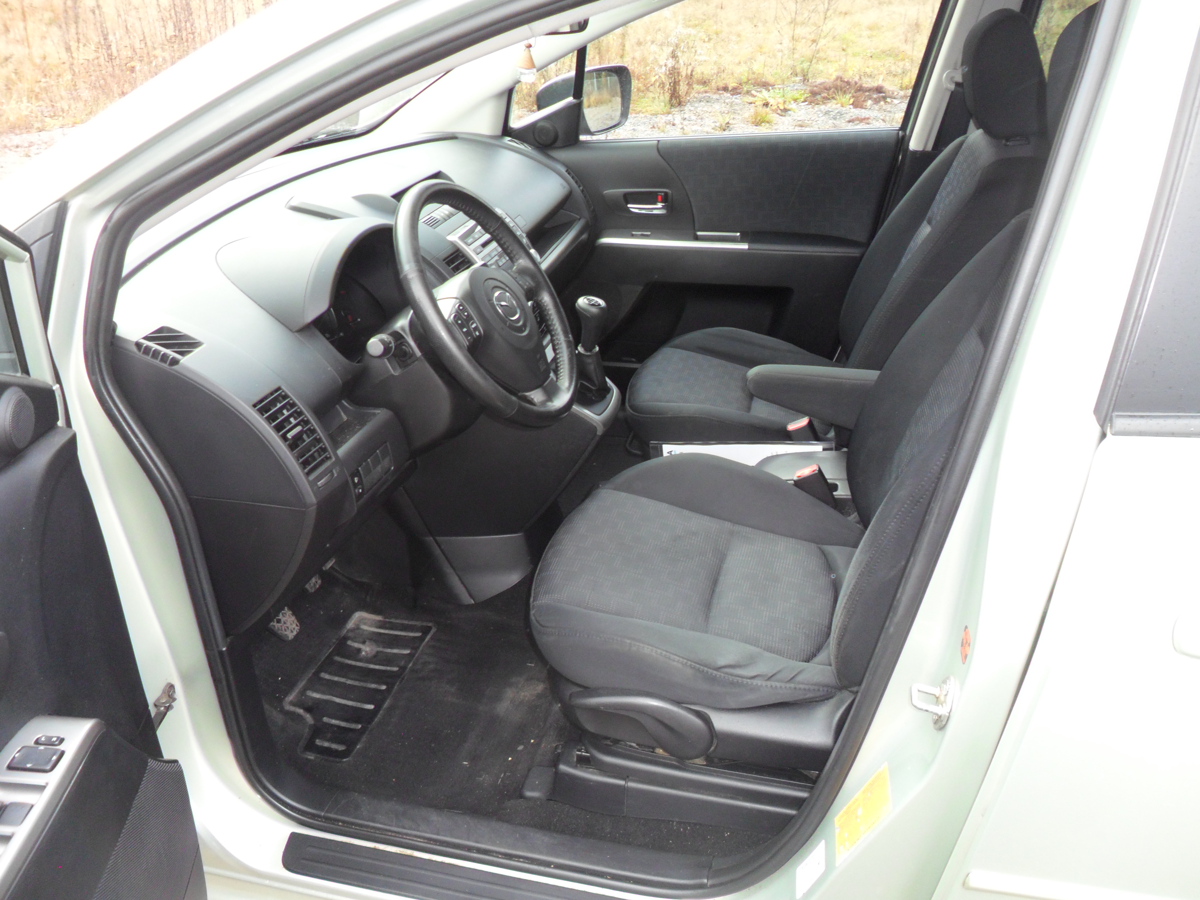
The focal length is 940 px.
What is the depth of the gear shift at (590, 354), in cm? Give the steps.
Edge pixels: (590, 295), (592, 401)
True size ≈ 19.3 cm
Size in pixels = √((592 - 590)² + (401 - 295)²) = 106 px
Depth = focal length · true size / size in pixels = 940 · 19.3 / 106 = 171.2 cm
